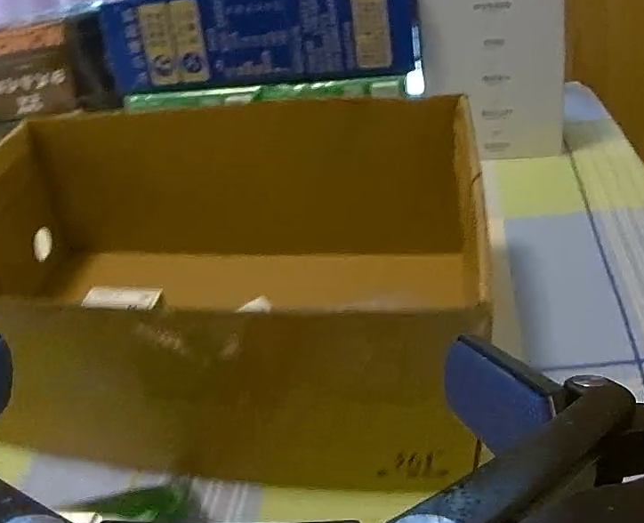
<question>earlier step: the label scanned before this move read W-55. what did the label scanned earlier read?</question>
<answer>the label scanned earlier read W-55.</answer>
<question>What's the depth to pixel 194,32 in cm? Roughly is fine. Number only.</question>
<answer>55</answer>
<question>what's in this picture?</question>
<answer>an open brown cardboard box sits on a checked tablecloth with some packages behind it, and parts of a gripper show at the edges.</answer>
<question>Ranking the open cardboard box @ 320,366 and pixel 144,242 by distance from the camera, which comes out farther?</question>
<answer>pixel 144,242</answer>
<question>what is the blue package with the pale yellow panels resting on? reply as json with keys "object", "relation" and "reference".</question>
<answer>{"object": "blue package", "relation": "on", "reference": "green package"}</answer>
